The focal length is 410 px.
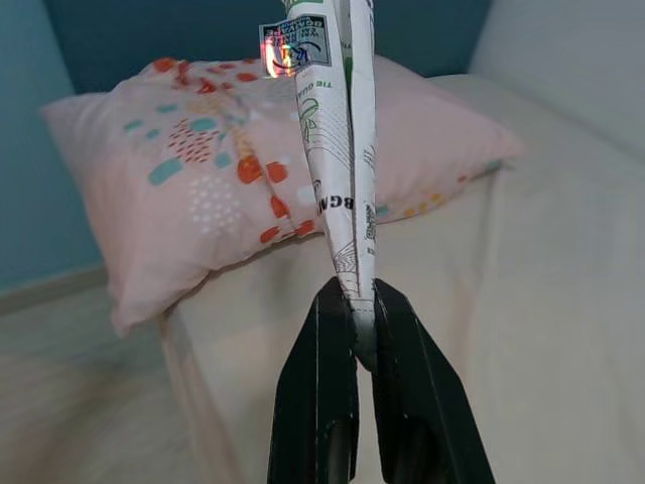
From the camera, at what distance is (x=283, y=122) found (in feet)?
1.672

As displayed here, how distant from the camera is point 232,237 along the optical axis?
458 millimetres

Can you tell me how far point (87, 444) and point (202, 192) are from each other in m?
0.685

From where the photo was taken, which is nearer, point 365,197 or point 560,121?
point 365,197

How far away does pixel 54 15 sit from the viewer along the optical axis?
0.575 metres

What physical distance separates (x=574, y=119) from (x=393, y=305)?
3.295 feet

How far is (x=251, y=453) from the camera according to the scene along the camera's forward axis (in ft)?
1.187

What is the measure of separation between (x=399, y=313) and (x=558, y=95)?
101.6cm

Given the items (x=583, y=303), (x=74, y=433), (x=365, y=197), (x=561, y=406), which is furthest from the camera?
(x=74, y=433)

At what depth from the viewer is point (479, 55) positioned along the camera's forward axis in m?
1.039

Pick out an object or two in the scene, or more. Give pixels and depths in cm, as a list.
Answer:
- folded paper wrapper (337, 150): 10.3 cm

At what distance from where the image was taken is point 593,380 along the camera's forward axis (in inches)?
17.43

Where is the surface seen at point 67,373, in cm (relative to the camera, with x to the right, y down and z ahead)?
(-56.2, 30.3, 89.6)

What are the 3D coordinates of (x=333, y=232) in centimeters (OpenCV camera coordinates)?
(0.2, -0.1, 9.5)

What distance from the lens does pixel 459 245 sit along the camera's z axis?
576mm

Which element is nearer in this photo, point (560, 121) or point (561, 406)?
point (561, 406)

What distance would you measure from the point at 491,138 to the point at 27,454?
1.040m

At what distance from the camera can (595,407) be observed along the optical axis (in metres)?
0.420
